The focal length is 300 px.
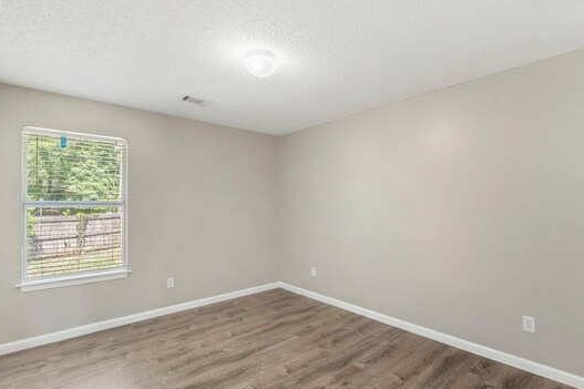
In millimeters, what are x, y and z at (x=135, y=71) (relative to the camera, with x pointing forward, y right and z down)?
(2630, -1355, -1063)

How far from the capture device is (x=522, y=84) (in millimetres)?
2546

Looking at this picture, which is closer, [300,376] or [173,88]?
[300,376]

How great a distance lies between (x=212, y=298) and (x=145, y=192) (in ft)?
5.54

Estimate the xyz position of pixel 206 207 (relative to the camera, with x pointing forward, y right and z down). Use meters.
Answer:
(4.15, -1.18, 0.19)

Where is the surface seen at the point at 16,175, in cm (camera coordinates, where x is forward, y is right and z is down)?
(286, -263, -18)

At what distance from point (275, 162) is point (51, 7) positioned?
344cm

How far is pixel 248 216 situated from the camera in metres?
4.60

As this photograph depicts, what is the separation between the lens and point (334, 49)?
2.30 m

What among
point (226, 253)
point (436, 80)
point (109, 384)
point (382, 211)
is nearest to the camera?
point (109, 384)

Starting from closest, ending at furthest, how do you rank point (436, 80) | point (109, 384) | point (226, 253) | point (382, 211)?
point (109, 384) → point (436, 80) → point (382, 211) → point (226, 253)

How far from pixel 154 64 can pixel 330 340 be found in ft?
9.94

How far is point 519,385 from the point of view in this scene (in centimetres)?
223

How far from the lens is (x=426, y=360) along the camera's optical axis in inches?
103

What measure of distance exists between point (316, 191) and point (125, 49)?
2835mm

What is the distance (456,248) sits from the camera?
114 inches

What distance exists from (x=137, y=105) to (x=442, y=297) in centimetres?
393

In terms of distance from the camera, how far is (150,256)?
3618mm

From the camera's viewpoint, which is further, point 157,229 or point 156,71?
point 157,229

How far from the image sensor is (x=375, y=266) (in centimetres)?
359

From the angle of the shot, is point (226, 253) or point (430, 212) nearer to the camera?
point (430, 212)

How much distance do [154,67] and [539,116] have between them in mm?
3198

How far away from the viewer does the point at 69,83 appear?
2.85 meters
